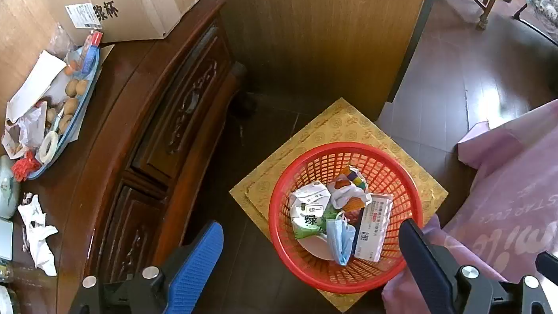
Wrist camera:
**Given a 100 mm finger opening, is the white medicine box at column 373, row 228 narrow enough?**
Yes.

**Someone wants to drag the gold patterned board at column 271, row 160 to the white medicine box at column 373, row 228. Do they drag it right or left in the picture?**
Right.

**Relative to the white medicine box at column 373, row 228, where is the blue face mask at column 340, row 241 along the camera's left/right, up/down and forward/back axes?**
54 mm to the left, 13 mm down, 17 mm back.

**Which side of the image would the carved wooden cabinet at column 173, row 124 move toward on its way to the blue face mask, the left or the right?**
Right.

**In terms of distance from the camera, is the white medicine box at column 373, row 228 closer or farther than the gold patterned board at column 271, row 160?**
Closer.

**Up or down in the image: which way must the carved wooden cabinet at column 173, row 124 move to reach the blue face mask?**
Down.

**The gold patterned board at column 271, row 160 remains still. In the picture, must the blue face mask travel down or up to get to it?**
Up.

